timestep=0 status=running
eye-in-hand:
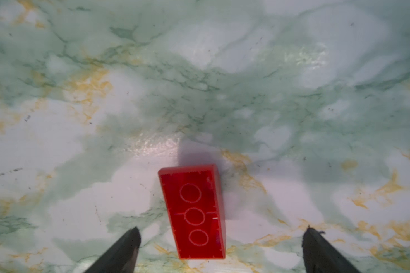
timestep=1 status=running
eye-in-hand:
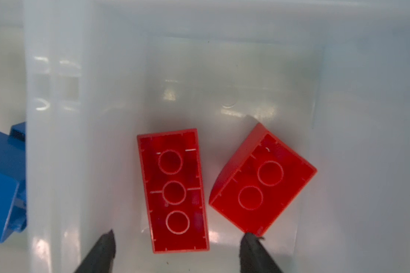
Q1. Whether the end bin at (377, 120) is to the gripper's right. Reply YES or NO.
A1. YES

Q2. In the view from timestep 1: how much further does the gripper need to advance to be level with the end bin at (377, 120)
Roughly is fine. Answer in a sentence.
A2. The end bin at (377, 120) is 17 mm ahead.

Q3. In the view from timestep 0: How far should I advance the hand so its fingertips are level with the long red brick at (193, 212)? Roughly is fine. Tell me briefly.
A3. About 21 mm.

